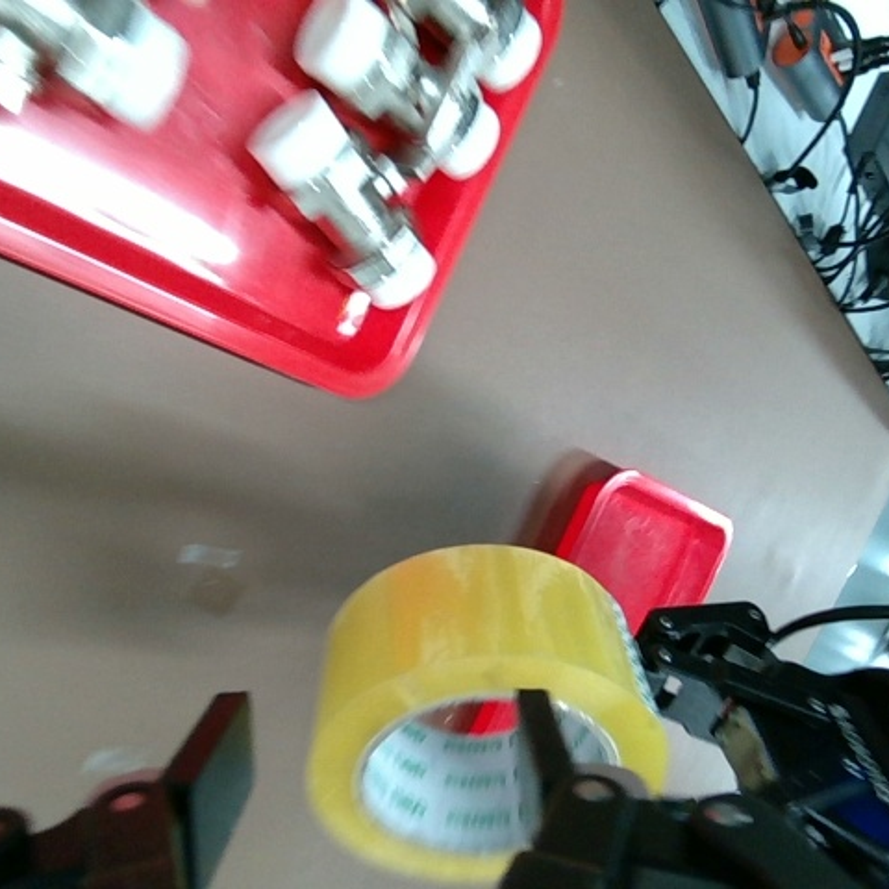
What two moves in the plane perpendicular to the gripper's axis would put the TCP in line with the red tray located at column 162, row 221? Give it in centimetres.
Aligning the claw with the red tray located at column 162, row 221 in gripper coordinates takes 11.2 centimetres left and 15.3 centimetres up.
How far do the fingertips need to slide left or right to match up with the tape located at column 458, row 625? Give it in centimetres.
The left/right displacement of the tape located at column 458, row 625 relative to the tool tip is 1.9 centimetres right.
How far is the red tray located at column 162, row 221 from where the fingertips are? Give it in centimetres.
The Euclidean distance from the gripper fingertips to the red tray located at column 162, row 221 is 25.8 centimetres.
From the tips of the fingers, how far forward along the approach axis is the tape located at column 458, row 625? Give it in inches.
Counting only the direction the gripper points, the tape located at column 458, row 625 is ahead of the jaw tips by 2.3 inches.
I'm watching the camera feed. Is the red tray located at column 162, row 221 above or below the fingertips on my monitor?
In the photo, the red tray located at column 162, row 221 is above the fingertips.
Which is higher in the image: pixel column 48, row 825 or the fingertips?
In the image, the fingertips appear higher than pixel column 48, row 825.
